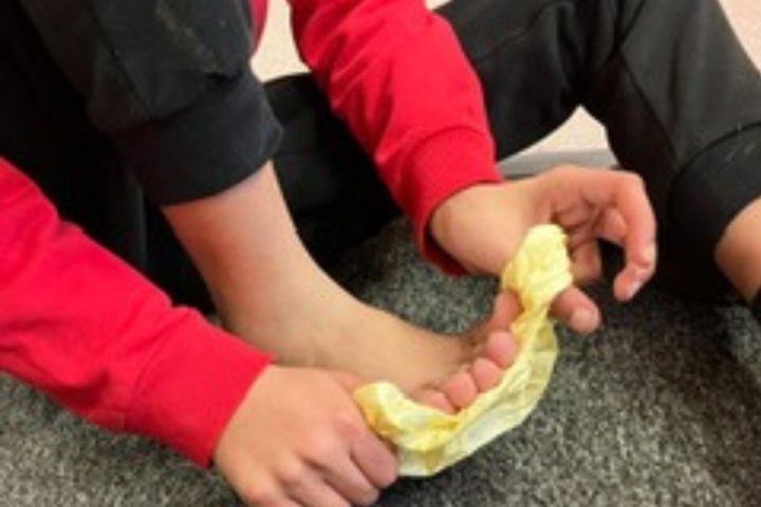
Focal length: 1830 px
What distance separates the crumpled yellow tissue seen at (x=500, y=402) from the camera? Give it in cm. Around 110.7 cm.
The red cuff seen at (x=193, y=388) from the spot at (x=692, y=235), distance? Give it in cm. Around 34.7 cm.
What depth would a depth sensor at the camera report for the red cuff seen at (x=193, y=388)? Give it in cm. Around 110.3 cm.
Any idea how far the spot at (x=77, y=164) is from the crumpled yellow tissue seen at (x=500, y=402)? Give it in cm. Around 32.7 cm.
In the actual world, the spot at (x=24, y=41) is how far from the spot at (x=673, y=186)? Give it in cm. Around 43.0 cm.
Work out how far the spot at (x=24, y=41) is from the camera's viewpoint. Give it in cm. Around 111.1 cm.
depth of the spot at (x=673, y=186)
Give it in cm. Around 121.2 cm.
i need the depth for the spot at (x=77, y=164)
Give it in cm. Around 121.0 cm.
